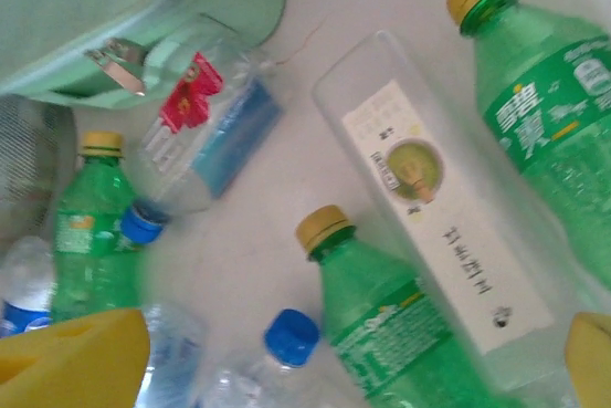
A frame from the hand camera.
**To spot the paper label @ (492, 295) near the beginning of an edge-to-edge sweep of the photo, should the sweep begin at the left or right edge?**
right

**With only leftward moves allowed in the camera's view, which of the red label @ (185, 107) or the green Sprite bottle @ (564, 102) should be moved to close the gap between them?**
the green Sprite bottle

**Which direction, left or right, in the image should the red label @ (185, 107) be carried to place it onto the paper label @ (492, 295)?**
right

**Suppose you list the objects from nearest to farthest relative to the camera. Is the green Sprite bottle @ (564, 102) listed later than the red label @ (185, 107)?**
no

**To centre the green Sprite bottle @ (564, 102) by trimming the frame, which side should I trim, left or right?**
left

